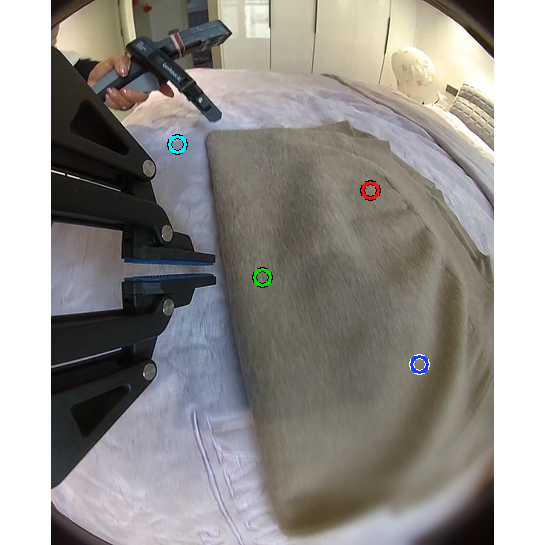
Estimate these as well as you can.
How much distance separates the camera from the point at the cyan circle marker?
In camera coordinates, the point at the cyan circle marker has a depth of 25.8 centimeters.
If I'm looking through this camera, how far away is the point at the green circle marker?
Judging by eye, the point at the green circle marker is 13.2 centimeters from the camera.
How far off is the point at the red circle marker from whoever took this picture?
Along the camera's viewing axis, the point at the red circle marker is 18.3 centimeters out.
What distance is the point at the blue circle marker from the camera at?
Judging by eye, the point at the blue circle marker is 10.0 centimeters from the camera.
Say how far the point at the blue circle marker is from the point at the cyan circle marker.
The distance from the point at the blue circle marker to the point at the cyan circle marker is 37.3 centimeters.
